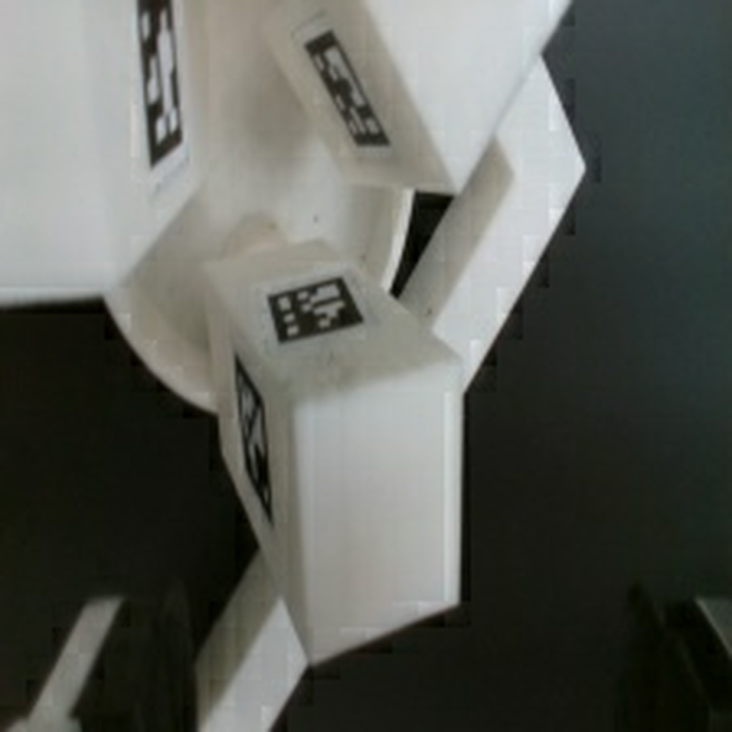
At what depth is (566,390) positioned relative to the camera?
0.779ft

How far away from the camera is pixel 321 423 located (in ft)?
0.324

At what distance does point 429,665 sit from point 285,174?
0.153 m

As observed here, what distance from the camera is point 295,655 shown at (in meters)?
0.193

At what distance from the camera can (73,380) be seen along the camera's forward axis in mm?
183

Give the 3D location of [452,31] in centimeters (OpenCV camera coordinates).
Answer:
(1.5, -3.5, 9.8)

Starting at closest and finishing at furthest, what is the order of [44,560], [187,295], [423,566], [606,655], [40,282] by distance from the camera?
[40,282], [423,566], [187,295], [44,560], [606,655]

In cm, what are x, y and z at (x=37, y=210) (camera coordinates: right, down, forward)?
(-5.5, -1.4, 8.5)

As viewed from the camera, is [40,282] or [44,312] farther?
[44,312]

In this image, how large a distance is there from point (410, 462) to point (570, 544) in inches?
7.14

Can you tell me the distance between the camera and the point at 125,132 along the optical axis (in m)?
0.096

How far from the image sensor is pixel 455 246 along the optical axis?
18.8 cm

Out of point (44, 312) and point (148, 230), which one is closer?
point (148, 230)

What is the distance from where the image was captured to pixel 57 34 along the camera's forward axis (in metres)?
0.081

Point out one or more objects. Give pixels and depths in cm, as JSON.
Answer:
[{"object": "seat disc", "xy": [171, 289], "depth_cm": 17.2}]

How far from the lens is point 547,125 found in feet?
0.573

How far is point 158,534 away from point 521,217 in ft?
0.502

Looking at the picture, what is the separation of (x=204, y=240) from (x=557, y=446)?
16.5 cm
